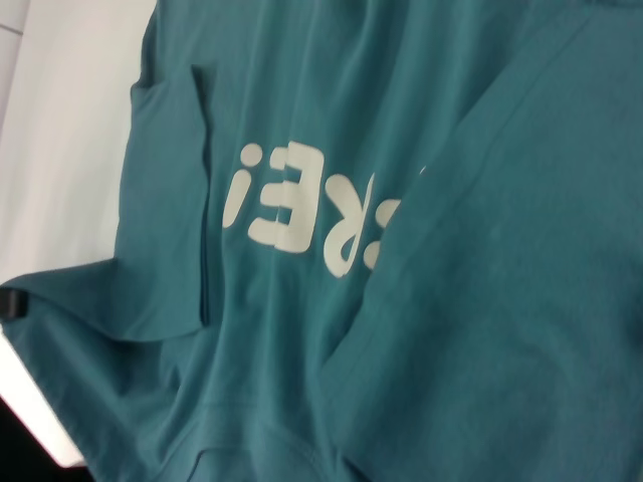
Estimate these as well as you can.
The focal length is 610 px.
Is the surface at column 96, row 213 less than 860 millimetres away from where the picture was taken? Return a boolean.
true

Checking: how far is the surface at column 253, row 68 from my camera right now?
approximately 370 millimetres

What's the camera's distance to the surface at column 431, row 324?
approximately 242 millimetres

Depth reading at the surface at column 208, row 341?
approximately 360 millimetres

